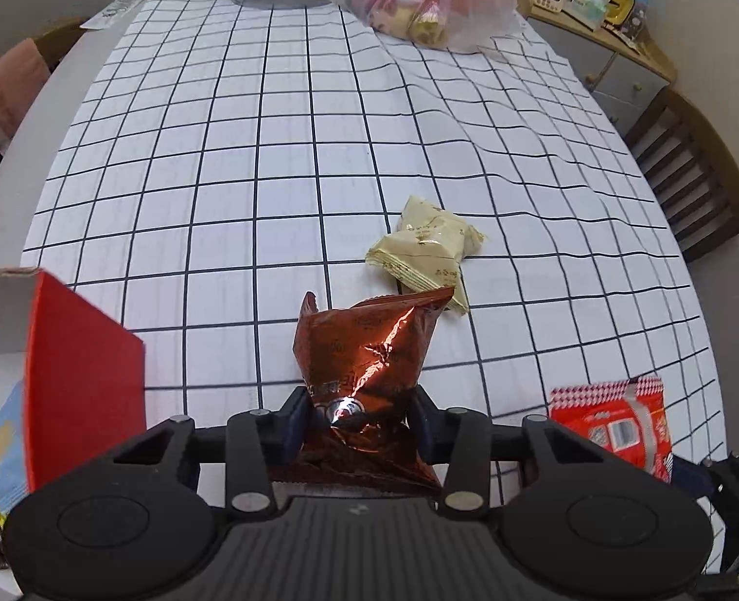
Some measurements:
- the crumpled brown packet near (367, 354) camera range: 13.3 cm
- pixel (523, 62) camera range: 40.7 cm
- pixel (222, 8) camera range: 36.8 cm
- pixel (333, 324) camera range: 14.3 cm
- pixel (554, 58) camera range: 43.2 cm
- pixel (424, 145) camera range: 29.6 cm
